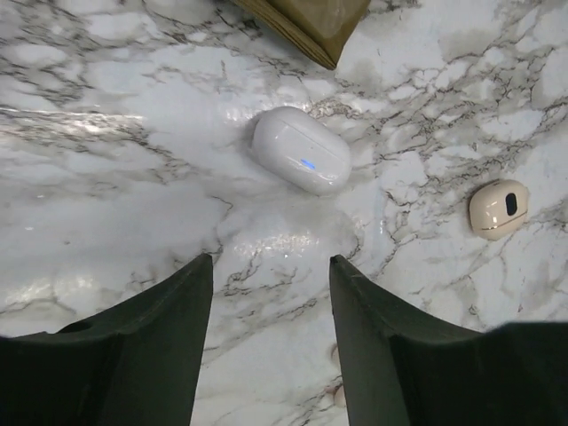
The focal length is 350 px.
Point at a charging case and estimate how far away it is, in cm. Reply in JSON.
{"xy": [295, 146], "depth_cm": 20.0}
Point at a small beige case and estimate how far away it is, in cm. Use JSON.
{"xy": [500, 204], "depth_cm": 27.7}
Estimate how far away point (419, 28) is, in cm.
24.5
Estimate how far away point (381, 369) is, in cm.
6.9
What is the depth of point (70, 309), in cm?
19.3
